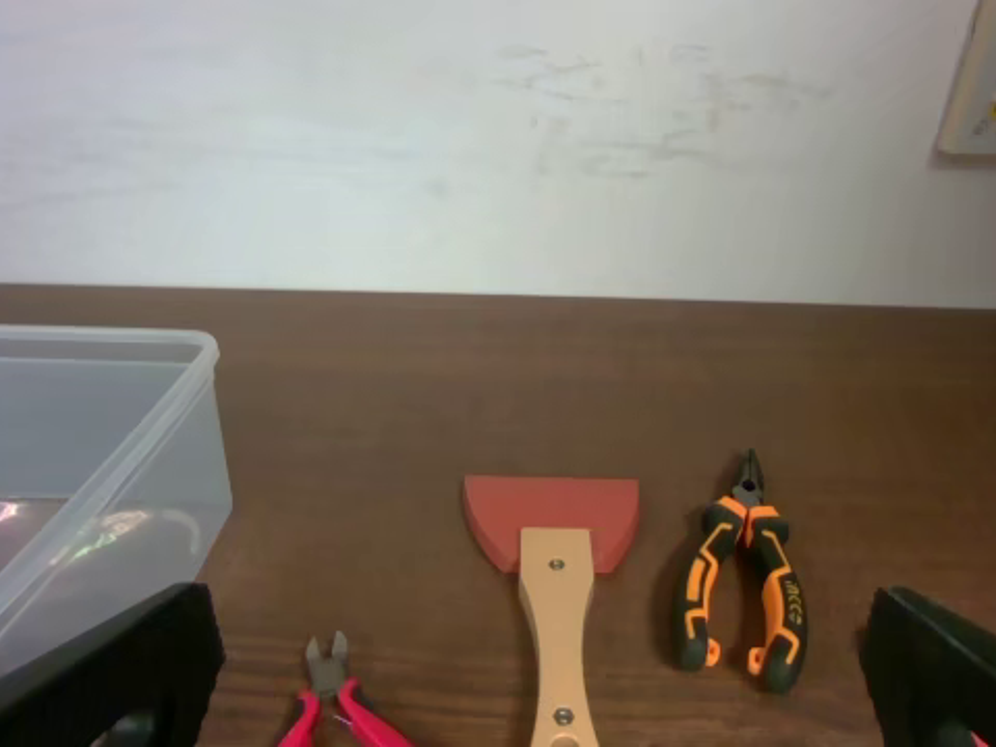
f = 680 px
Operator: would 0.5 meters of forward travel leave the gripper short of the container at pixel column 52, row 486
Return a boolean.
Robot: false
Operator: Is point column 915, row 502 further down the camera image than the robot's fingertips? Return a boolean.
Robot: false
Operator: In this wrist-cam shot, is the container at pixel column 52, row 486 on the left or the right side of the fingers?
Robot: left
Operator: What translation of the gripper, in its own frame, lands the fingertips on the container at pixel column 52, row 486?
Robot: 0.259 meters to the left, 0.134 meters down, 0.226 meters forward
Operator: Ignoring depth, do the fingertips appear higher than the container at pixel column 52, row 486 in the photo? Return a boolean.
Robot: false
